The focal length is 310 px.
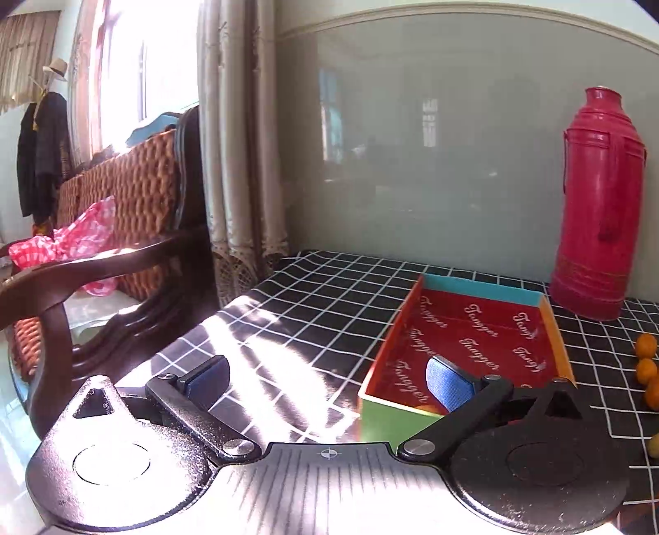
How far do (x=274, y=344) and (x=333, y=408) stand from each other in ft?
0.406

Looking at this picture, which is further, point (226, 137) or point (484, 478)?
point (226, 137)

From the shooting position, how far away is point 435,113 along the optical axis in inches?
19.46

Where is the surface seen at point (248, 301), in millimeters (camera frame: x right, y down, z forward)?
(-122, 27, 458)

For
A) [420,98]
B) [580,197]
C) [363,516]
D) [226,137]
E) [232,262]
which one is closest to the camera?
[363,516]

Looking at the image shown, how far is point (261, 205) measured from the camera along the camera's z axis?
2.080 ft

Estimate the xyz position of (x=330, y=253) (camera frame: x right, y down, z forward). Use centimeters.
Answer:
(0.4, -6.6, 65.9)

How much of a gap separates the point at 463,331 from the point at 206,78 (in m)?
0.685

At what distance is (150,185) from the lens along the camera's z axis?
717mm

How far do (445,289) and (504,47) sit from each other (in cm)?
48.1

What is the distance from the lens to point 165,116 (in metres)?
0.733

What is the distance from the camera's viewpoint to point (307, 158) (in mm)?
654

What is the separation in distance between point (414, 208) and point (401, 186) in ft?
0.169

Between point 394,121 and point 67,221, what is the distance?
1.717 m

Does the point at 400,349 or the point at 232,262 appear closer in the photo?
the point at 400,349

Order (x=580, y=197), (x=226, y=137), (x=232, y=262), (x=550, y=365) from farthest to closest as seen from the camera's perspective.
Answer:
(x=232, y=262) > (x=226, y=137) > (x=580, y=197) > (x=550, y=365)

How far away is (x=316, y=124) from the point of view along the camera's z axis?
2.019 ft

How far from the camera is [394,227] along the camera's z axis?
617mm

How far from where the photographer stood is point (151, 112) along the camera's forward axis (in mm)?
1019

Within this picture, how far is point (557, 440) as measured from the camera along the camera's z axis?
0.051 meters

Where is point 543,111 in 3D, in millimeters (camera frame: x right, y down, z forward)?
(388, -313, 389)

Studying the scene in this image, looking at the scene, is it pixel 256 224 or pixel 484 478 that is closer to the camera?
pixel 484 478

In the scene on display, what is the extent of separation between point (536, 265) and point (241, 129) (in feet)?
2.109
